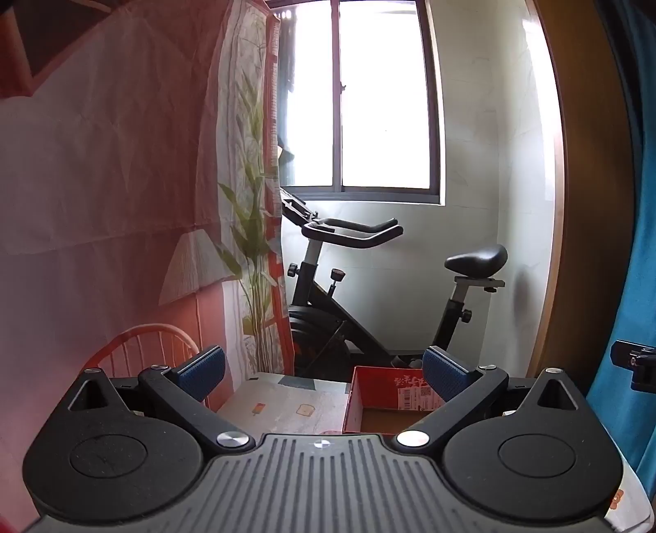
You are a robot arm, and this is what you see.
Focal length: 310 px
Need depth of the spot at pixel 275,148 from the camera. Approximately 96.5 centimeters.
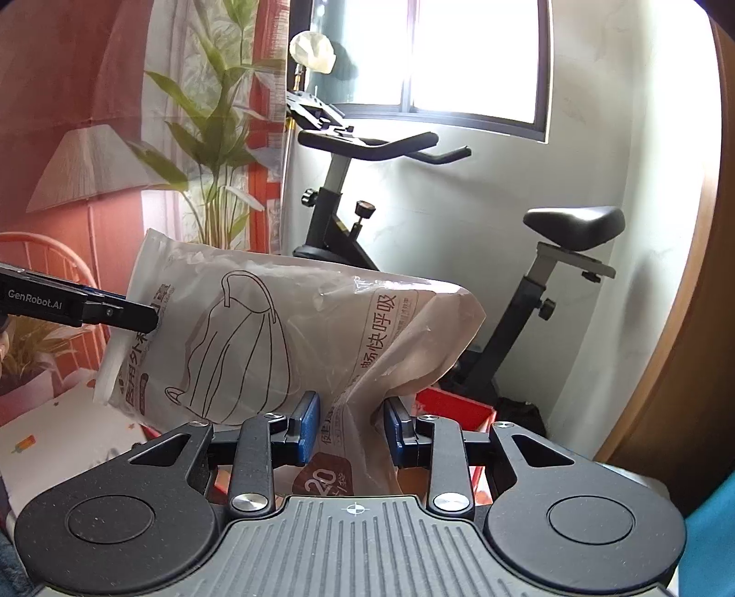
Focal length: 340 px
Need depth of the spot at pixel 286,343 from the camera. Approximately 15.4 centimeters.
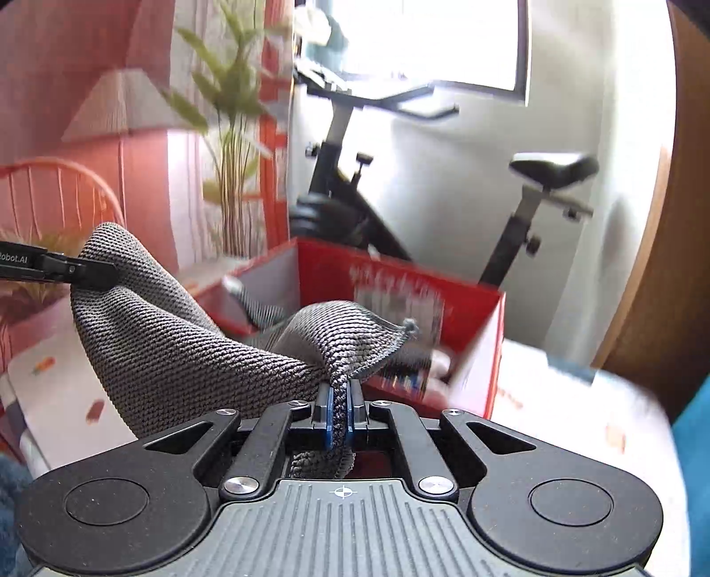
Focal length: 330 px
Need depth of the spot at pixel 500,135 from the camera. Approximately 90.2 centimeters.
